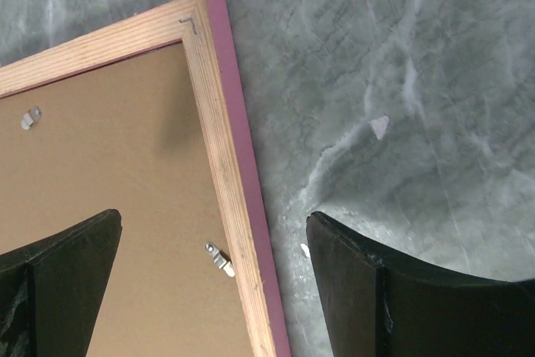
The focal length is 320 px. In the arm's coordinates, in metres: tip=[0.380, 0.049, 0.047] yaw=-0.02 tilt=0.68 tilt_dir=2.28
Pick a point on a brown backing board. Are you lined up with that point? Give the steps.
Brown backing board: pixel (111, 152)
Spot straight below the gripper: (227, 205)
Offset right in the image ~ -0.083 m
Offset up in the image ~ 0.013 m
Image right, in the arm's axes = (cos(yaw), sin(yaw)) = (cos(-0.02), sin(-0.02)) = (1.000, -0.020)
Image up, in the arm's axes = (-sin(yaw), cos(yaw)) = (0.020, 1.000)
Move = offset right * image right + offset up * image up = -0.083 * (1.000, -0.020) + 0.013 * (0.020, 1.000) = (-0.083, 0.015) m
Goal = tip + move = (0.380, 0.049) + (-0.083, 0.015) = (0.297, 0.064) m
Length of the move = sqrt((-0.083)**2 + 0.015**2) = 0.084 m
Lined up (within 0.02 m)? 0.084 >= 0.02, so no
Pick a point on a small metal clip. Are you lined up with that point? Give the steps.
Small metal clip: pixel (33, 115)
Spot straight below the gripper: (227, 205)
Offset right in the image ~ -0.156 m
Offset up in the image ~ 0.030 m
Image right, in the arm's axes = (cos(yaw), sin(yaw)) = (cos(-0.02), sin(-0.02)) = (1.000, -0.020)
Image up, in the arm's axes = (-sin(yaw), cos(yaw)) = (0.020, 1.000)
Move = offset right * image right + offset up * image up = -0.156 * (1.000, -0.020) + 0.030 * (0.020, 1.000) = (-0.155, 0.033) m
Goal = tip + move = (0.380, 0.049) + (-0.155, 0.033) = (0.225, 0.082) m
Length of the move = sqrt((-0.155)**2 + 0.033**2) = 0.158 m
Lined up (within 0.02 m)? 0.158 >= 0.02, so no
